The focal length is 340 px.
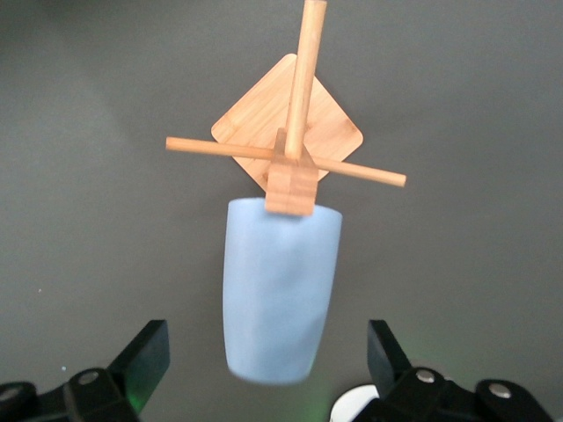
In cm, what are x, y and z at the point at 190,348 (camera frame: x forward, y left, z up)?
(59.7, 16.5, -24.0)

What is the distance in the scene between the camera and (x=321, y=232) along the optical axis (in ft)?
0.640

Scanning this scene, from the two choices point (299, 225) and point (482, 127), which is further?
point (482, 127)

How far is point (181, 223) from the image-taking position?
532mm

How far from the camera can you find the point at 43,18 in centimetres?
45.1

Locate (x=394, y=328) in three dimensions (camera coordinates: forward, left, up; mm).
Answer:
(590, -192, -202)

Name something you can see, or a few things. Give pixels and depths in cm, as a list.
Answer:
- cup (280, 291): 19.5 cm

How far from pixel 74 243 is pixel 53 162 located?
0.425 feet

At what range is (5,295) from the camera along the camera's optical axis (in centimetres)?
56.5

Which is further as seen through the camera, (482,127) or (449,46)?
(482,127)

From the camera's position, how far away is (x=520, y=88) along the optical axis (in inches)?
18.93

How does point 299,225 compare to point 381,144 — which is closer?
point 299,225

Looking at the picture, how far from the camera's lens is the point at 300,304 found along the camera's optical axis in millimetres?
200

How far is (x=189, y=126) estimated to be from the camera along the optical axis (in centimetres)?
49.1

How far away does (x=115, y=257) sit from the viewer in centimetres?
54.7

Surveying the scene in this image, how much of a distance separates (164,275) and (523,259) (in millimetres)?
592

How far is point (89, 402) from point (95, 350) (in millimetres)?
606

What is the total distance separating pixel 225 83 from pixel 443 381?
458 mm
